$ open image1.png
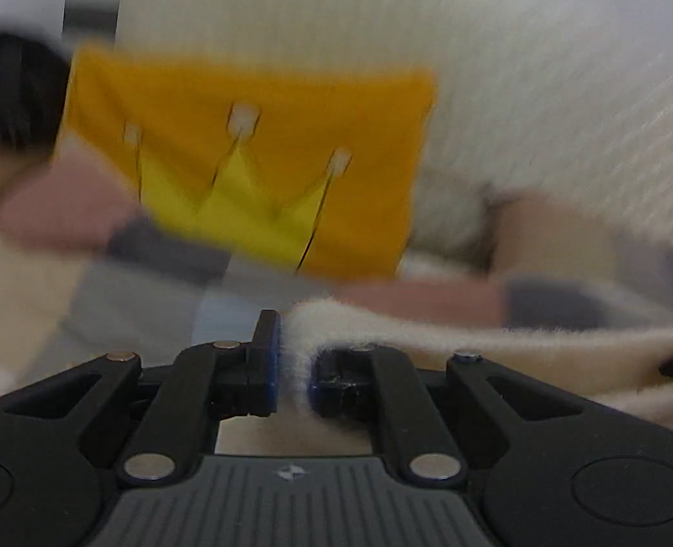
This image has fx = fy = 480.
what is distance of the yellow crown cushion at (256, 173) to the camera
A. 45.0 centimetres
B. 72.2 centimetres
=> B. 72.2 centimetres
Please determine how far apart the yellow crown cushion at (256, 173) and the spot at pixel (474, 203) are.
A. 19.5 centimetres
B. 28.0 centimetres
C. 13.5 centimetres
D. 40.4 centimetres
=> D. 40.4 centimetres
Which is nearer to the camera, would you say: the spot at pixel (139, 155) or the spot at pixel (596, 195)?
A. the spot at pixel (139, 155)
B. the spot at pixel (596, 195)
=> A. the spot at pixel (139, 155)
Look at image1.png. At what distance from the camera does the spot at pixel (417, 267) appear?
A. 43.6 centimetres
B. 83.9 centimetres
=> B. 83.9 centimetres
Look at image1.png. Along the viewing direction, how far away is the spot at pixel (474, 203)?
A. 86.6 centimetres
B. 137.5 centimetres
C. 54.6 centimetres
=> A. 86.6 centimetres
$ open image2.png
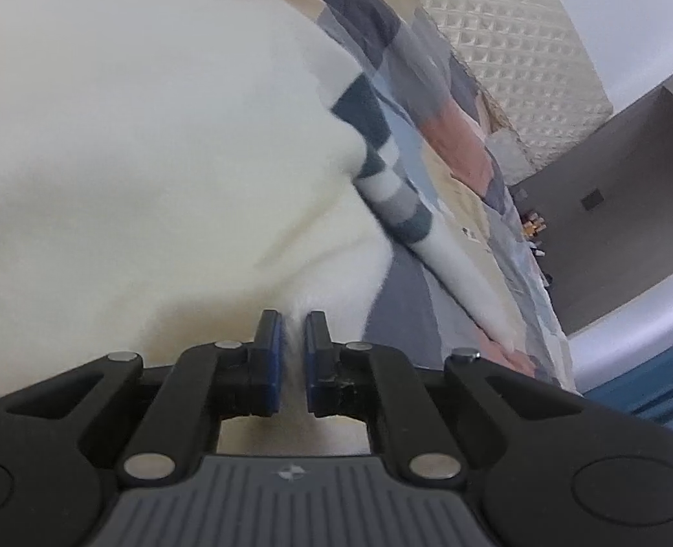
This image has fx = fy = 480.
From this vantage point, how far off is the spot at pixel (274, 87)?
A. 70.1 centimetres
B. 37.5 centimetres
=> B. 37.5 centimetres
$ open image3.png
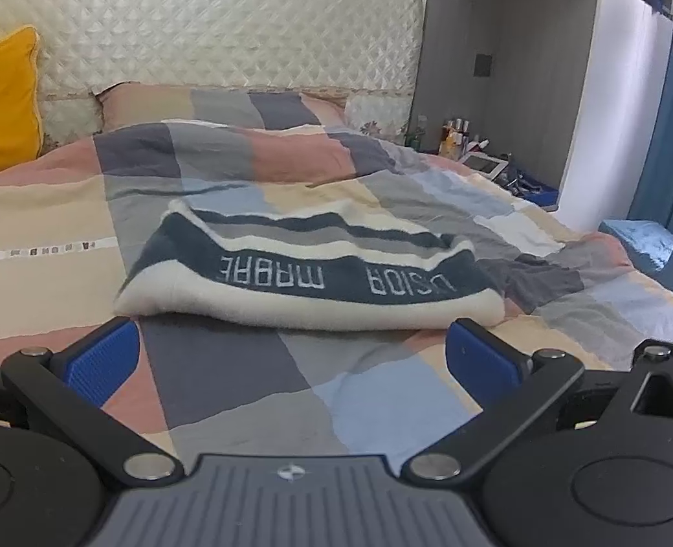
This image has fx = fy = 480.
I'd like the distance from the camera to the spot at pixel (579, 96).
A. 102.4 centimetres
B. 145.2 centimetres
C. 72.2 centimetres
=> B. 145.2 centimetres
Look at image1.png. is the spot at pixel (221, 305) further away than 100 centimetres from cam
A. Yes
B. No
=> B. No
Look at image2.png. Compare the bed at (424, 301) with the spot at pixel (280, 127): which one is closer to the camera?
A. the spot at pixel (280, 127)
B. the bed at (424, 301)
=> A. the spot at pixel (280, 127)
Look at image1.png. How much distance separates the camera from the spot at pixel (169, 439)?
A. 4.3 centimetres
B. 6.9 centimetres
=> B. 6.9 centimetres
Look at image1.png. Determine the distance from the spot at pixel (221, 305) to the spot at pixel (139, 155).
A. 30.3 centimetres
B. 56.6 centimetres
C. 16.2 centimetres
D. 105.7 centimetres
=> A. 30.3 centimetres
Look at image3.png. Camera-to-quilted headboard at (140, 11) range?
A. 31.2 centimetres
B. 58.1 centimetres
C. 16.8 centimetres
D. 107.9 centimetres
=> D. 107.9 centimetres
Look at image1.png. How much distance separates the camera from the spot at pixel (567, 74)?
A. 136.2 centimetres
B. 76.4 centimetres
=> B. 76.4 centimetres
